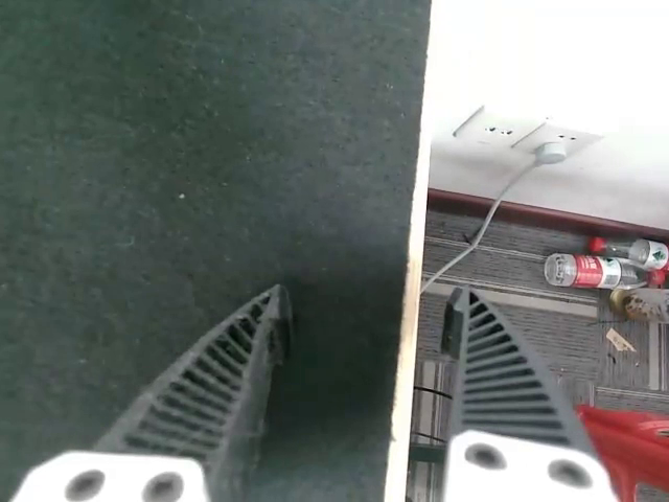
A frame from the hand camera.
distance camera to pixel (530, 368) (centimeters):
9.4
range pixel (530, 368) to pixel (641, 110) (centimeters):
87.0
point-to-point distance pixel (417, 113)–pixel (439, 280) (centimeters):
111.8
distance from camera to pixel (580, 41) (centimeters):
64.1
pixel (571, 151) → pixel (101, 154) length (centimeters):
99.1
pixel (641, 110) range from camera (centimeters):
78.1
